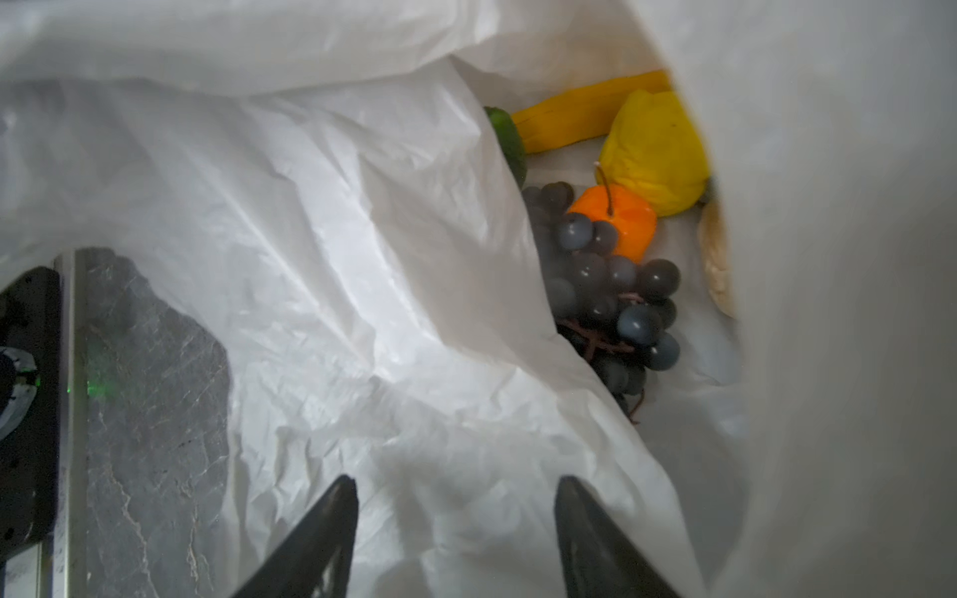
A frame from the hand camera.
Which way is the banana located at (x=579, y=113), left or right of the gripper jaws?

right

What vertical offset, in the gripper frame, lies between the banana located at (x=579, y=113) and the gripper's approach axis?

up: 3.6 inches

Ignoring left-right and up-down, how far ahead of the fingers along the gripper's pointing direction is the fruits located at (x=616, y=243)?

about 4.4 inches

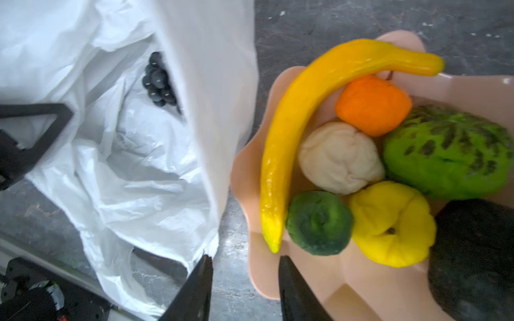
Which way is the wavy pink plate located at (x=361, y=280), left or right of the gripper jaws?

right

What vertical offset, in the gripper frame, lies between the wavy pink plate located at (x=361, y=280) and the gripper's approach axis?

down: 3.7 inches

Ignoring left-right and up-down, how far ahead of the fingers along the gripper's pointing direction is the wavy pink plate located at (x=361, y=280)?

about 1.8 inches

